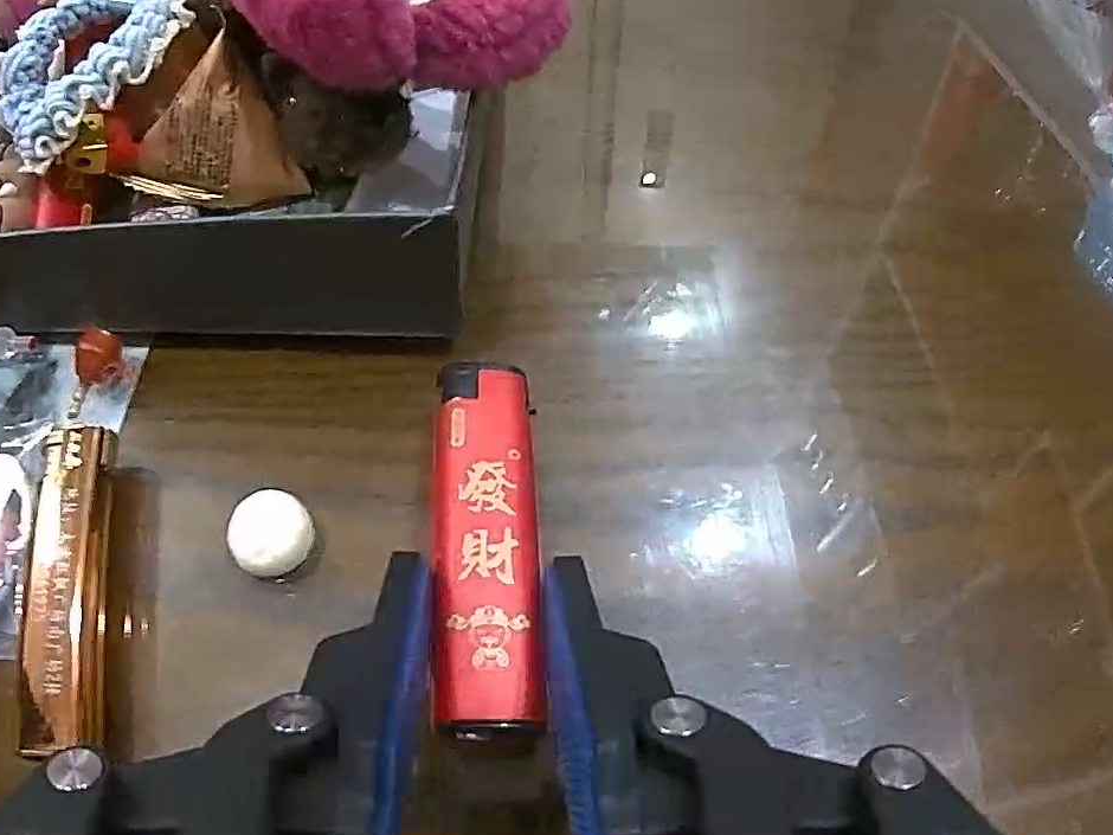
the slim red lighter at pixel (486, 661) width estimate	1.9 centimetres.
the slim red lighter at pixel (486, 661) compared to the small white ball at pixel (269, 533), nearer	The slim red lighter.
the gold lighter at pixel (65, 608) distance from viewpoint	13.2 centimetres.
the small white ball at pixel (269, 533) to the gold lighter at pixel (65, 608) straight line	5.0 centimetres.
